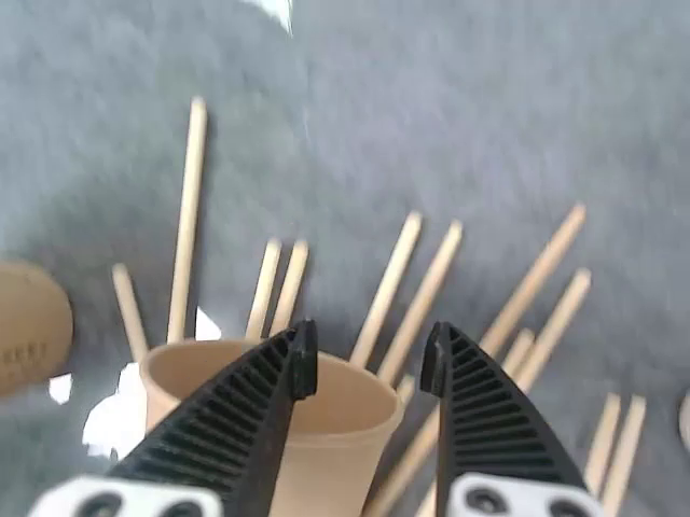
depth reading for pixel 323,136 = 19.5 centimeters.
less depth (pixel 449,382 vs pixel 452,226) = Pixel 449,382.
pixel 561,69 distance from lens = 19.4 centimeters.
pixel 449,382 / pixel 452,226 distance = 9.4 centimeters.
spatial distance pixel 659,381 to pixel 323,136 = 16.0 centimeters.
